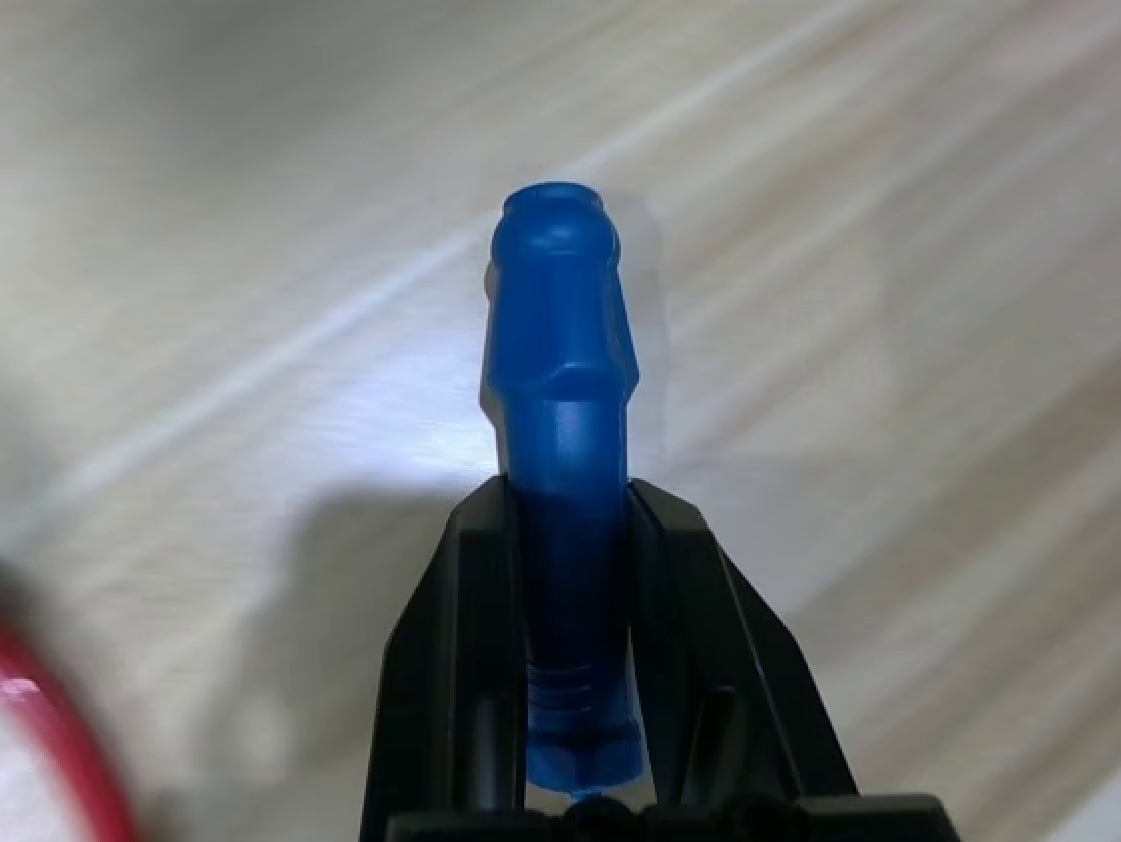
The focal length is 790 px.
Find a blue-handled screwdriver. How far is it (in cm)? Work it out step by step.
Pixel: (563, 400)
Edges: (557, 183), (563, 790)
Size in the image = √((563 − 557)² + (790 − 183)²) = 607 px
Actual size ≈ 9.6 cm
Distance = focal length × actual size / size in the image = 790 × 9.6 / 607 = 12.5 cm
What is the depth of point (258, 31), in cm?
13.4
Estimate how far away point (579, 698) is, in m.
0.127
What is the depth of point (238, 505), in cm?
13.6
